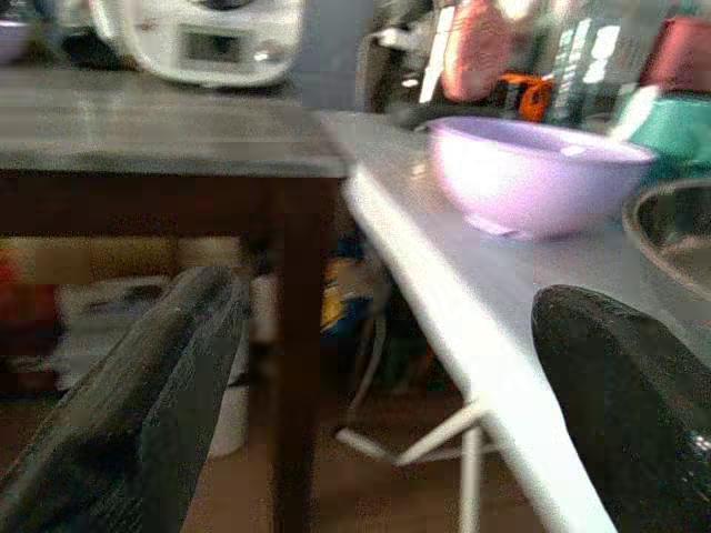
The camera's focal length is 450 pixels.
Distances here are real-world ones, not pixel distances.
The straight-line distance between point (639, 468) and point (142, 156) is 410 mm.
Comparing point (539, 100) and point (639, 468), the smaller distance from the camera belongs to point (639, 468).
Of the two, point (253, 26) and point (591, 176), the farther is point (253, 26).
The Euclidean distance from point (80, 163) to point (253, 26) measures 459 mm.
Point (142, 156) is farther from the camera than point (638, 170) by 143 mm.
